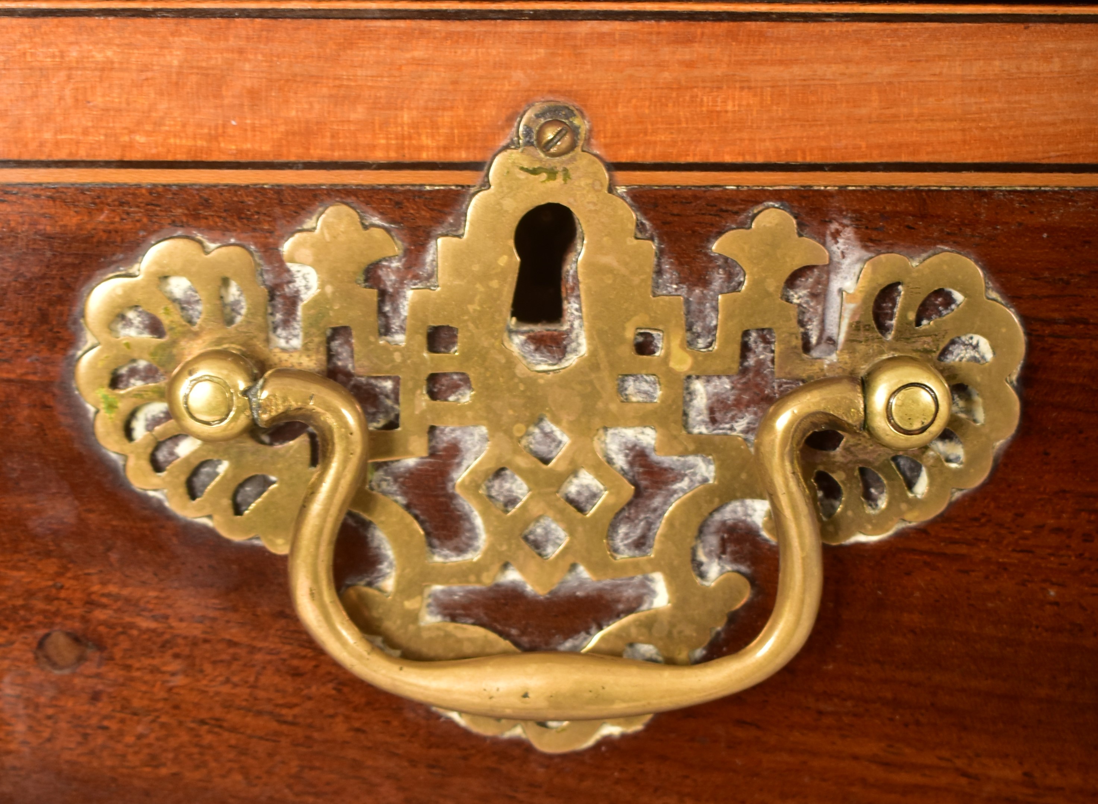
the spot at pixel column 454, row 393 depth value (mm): 183
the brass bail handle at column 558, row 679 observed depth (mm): 183
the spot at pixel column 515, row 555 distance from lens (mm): 189
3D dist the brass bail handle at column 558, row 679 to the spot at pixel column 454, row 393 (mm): 38
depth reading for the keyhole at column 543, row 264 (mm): 182
